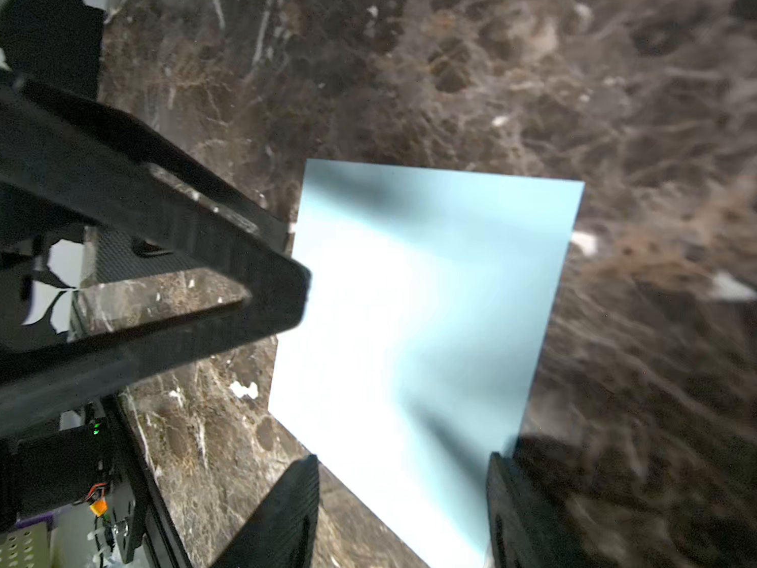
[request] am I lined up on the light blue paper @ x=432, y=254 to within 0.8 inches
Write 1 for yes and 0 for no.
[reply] 0
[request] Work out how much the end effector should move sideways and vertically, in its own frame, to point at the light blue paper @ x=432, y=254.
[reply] right: 0.4 inches, up: 1.7 inches
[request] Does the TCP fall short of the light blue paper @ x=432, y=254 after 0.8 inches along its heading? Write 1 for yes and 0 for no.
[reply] 1
